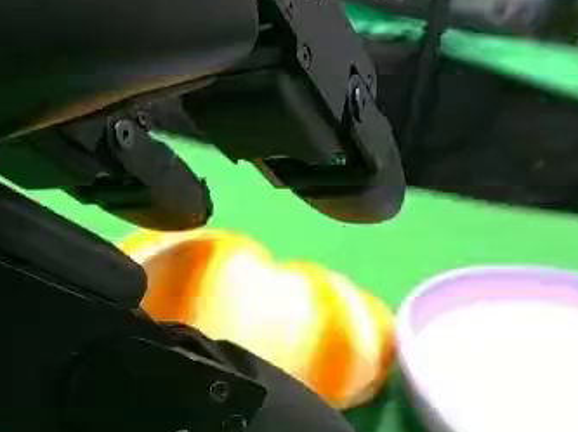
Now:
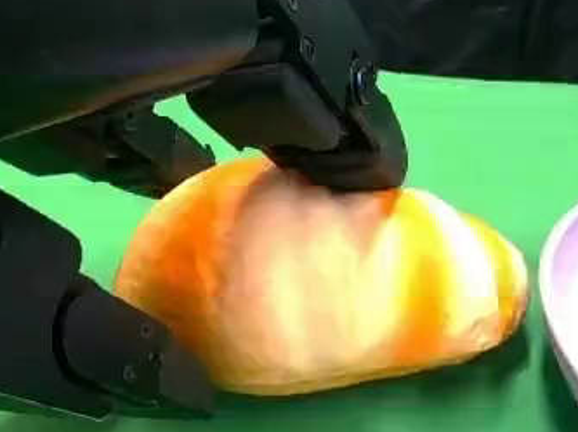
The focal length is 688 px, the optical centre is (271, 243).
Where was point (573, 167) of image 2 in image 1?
[427, 258]
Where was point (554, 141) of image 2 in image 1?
[414, 237]
